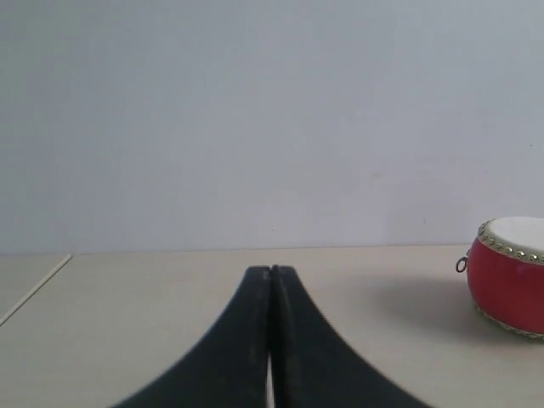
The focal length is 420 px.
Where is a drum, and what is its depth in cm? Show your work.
Pixel: (510, 272)
Endpoints: (499, 218), (499, 323)
Size in the image = 323 − 218 = 105 px
Physical size ≈ 12.0 cm
Depth = focal length × physical size / size in the image = 420 × 12.0 / 105 = 48.0 cm
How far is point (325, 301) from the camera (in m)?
0.554
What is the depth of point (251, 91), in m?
0.602
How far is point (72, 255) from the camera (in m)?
0.719
